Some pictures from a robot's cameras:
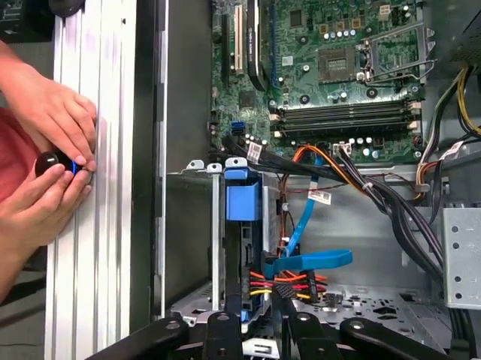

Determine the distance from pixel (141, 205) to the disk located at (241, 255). 87mm
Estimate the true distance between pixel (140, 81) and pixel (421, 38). 290mm
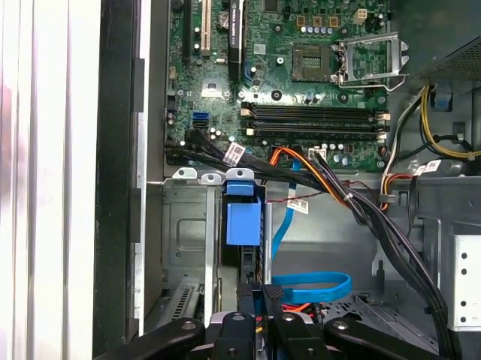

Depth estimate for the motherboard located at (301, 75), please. 331mm
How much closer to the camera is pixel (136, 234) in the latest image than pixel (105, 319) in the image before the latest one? 266mm
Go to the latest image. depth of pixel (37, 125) 342mm
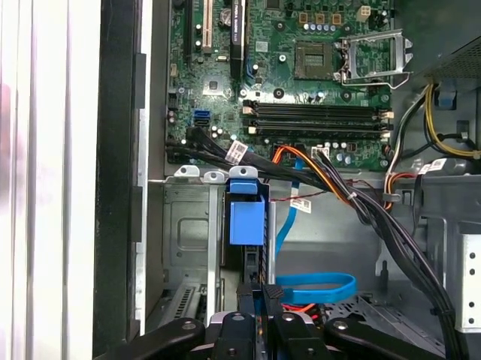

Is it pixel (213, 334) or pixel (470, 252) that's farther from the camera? Pixel (470, 252)
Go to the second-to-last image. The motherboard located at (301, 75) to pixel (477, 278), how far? 245mm
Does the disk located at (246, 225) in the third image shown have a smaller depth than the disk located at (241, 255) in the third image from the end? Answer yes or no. Yes
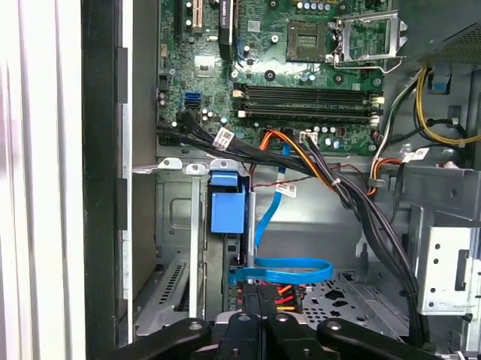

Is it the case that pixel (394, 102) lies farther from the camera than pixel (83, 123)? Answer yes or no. Yes
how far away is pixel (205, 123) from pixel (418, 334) 270mm
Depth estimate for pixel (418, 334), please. 223mm
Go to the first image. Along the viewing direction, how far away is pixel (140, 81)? 241mm
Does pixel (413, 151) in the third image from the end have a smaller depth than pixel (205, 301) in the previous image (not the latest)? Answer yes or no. No
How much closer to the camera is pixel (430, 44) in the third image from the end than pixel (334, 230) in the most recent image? 87mm
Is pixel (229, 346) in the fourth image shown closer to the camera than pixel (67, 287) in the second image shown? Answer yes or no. Yes
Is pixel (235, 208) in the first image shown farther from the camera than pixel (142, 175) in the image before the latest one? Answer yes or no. Yes
